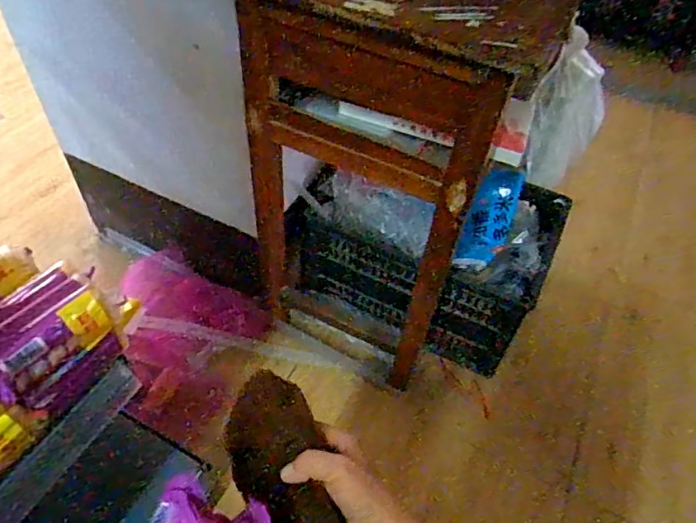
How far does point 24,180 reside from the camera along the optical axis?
1.403m

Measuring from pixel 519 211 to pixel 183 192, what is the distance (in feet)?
2.212

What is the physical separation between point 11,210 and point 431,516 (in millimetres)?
1274

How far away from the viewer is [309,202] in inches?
40.50

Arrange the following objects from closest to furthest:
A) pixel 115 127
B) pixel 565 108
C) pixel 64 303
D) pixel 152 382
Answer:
1. pixel 64 303
2. pixel 565 108
3. pixel 115 127
4. pixel 152 382

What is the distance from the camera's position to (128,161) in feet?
3.422

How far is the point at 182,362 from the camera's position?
43.58 inches

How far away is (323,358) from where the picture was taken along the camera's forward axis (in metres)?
1.098

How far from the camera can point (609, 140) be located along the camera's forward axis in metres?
1.022

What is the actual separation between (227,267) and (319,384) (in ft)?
1.072

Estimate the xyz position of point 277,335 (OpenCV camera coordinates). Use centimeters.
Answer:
(-15.6, 16.5, 111.4)

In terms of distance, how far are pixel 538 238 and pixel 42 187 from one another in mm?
1294

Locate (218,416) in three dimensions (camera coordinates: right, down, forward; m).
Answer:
(-0.283, 0.338, 1.097)

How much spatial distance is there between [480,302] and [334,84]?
0.492 metres

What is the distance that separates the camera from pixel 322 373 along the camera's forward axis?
1098mm

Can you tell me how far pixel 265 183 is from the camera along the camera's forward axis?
2.726 ft

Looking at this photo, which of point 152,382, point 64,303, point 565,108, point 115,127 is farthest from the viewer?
point 152,382

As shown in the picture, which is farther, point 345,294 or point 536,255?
point 345,294

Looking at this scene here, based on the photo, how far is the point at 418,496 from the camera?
1.003m

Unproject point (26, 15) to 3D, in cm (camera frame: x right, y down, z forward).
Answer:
(-52.8, -40.5, 83.6)

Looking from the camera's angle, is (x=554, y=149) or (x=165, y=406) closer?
(x=554, y=149)

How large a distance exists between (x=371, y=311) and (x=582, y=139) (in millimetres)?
527
